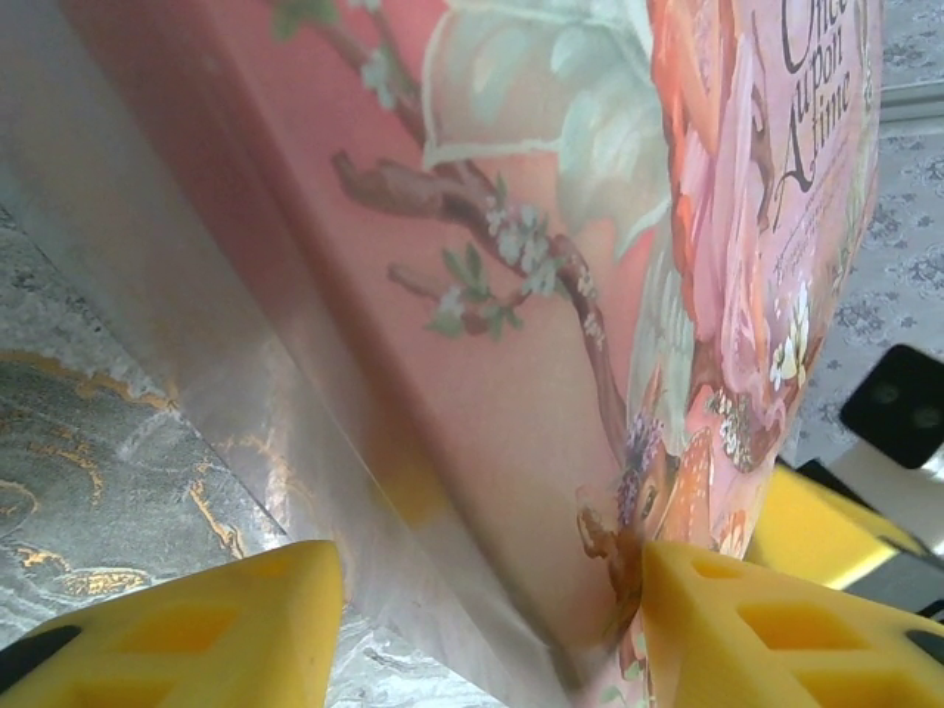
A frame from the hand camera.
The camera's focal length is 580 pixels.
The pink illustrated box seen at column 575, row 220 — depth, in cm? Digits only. 6.8
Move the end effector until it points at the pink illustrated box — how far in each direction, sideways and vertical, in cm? right: 1.0 and up: 5.7
